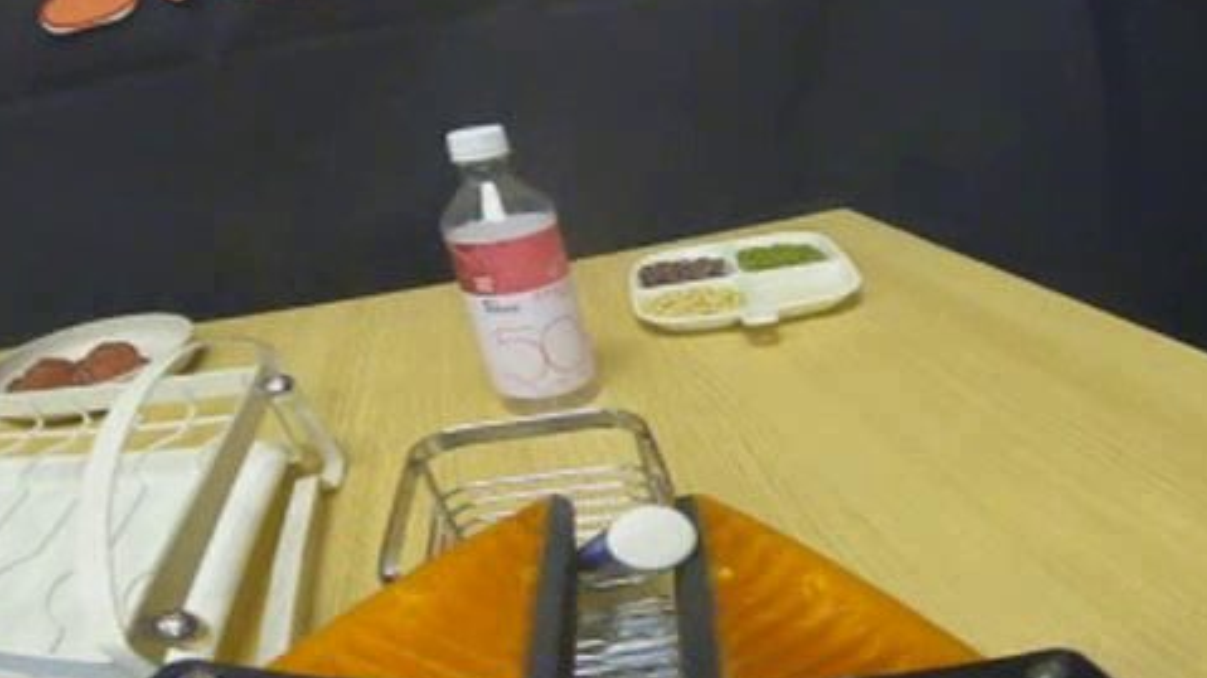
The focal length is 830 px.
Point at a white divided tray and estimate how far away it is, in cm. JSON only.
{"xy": [749, 296], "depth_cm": 55.7}
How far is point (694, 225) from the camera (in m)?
0.812
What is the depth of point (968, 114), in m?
0.814
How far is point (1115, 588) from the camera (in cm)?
22.1
